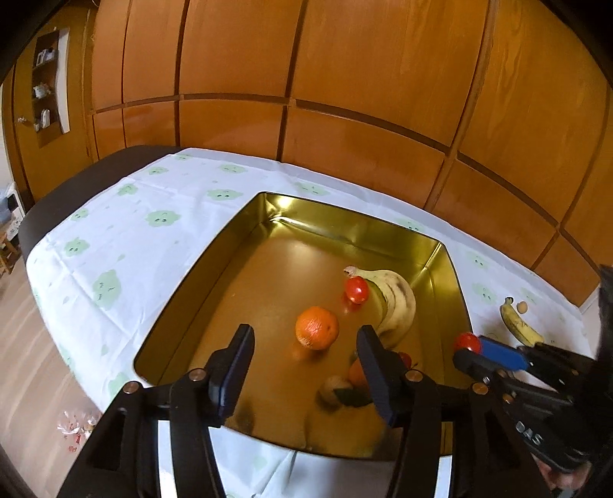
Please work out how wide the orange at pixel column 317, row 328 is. 39 mm or so.
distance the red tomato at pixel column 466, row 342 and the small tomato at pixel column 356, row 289 It comes to 127 mm.
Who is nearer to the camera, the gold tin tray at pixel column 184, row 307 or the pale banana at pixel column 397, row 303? Pretty sure it's the gold tin tray.
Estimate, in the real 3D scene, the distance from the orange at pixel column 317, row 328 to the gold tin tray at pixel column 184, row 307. They're about 120 mm apart.
